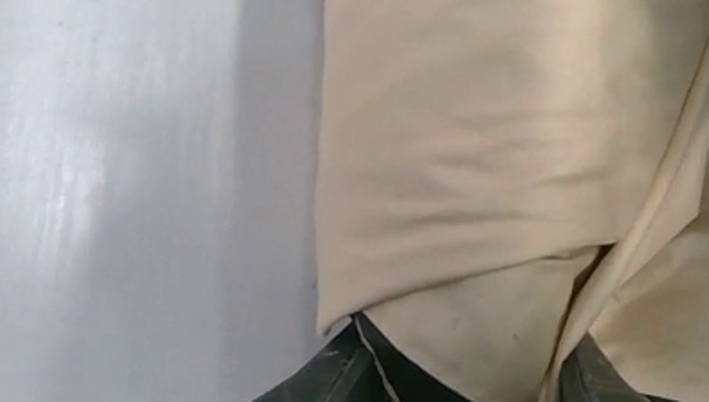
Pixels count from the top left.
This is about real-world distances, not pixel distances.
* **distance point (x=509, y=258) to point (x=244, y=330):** 73 mm
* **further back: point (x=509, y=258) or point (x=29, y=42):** point (x=29, y=42)
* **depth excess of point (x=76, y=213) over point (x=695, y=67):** 44 mm
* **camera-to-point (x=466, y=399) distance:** 117 mm
